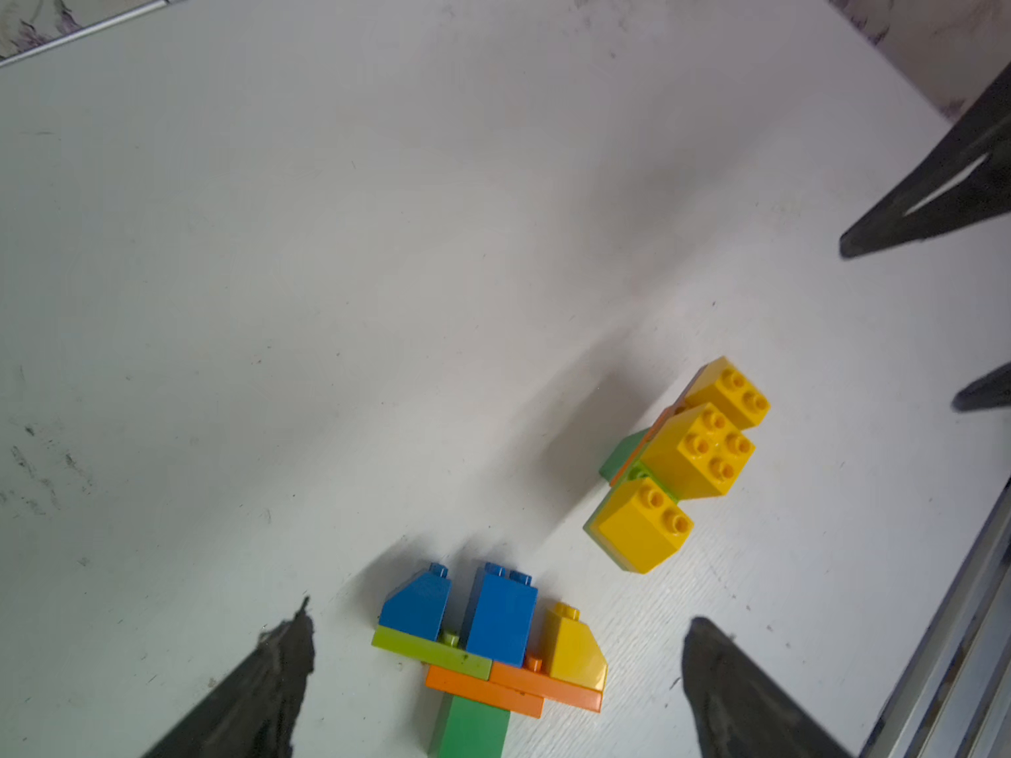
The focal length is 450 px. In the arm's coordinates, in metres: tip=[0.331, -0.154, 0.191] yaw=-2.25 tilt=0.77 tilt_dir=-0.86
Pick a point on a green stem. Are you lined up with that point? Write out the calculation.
Green stem: at (469, 754)
Going straight down, the gripper lands at: (449, 577)
Error right in the image ≈ 0.012 m
Error up in the image ≈ -0.077 m
Image right, in the arm's axes = (cos(yaw), sin(yaw)) = (cos(-2.25), sin(-2.25)) = (-0.628, -0.778)
Image up, in the arm's axes = (-sin(yaw), cos(yaw)) = (0.778, -0.628)
Move = error right × image right + error up × image up = 0.012 × (-0.628, -0.778) + (-0.077) × (0.778, -0.628) = (-0.067, 0.039) m
New position = tip + move = (0.331, -0.154) + (-0.067, 0.039) = (0.264, -0.115) m
Length of the move = √((-0.067)² + 0.039²) = 0.078 m
Lined up (within 0.02 m)? 0.078 ≥ 0.02, so no
